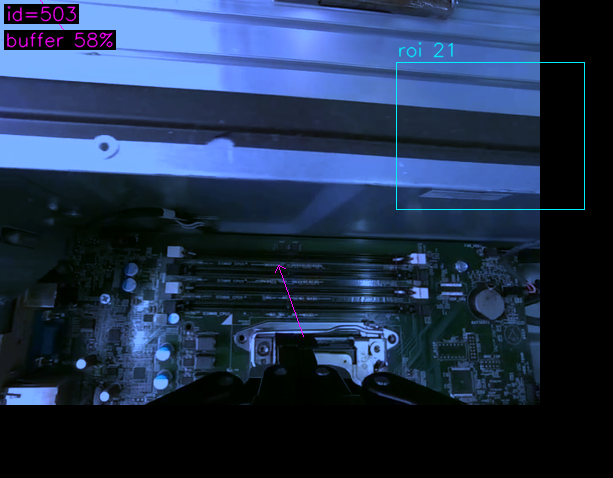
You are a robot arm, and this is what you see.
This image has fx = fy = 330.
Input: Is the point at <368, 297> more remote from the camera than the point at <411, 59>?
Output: no
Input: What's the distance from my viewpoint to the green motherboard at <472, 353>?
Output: The green motherboard at <472, 353> sits about 21.3 cm away.
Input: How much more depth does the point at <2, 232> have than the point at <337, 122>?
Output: The gap is 4.6 cm.
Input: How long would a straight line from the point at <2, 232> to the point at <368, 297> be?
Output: Approximately 19.0 cm.
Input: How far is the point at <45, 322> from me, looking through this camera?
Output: Somewhere near 18.6 cm.
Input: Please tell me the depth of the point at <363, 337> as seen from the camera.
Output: 20.3 cm, roughly.
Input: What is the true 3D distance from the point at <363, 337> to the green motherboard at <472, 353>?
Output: I get 7.6 cm.
